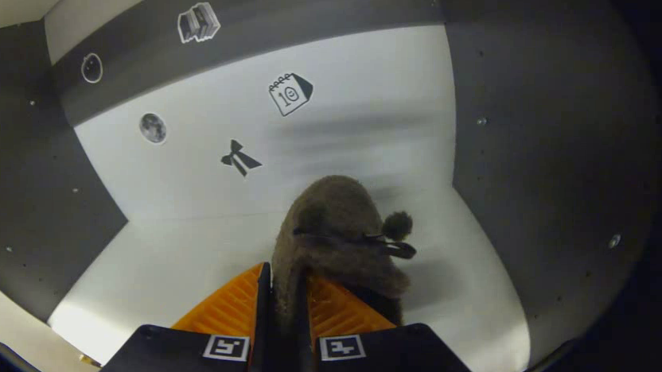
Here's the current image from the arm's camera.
depth to point (x=93, y=95) ... 0.20 m
sensor-to-point (x=352, y=101) distance ... 0.23 m
lens-to-point (x=173, y=322) distance ... 0.16 m
point (x=259, y=19) z-depth ... 0.18 m
greater camera distance (point (x=291, y=44), point (x=98, y=176)) ... point (x=98, y=176)
camera range to point (x=432, y=212) ... 0.25 m
real distance point (x=98, y=176) to point (x=352, y=101) ... 0.39 m
point (x=432, y=212) to point (x=93, y=95) straight line ... 0.44 m
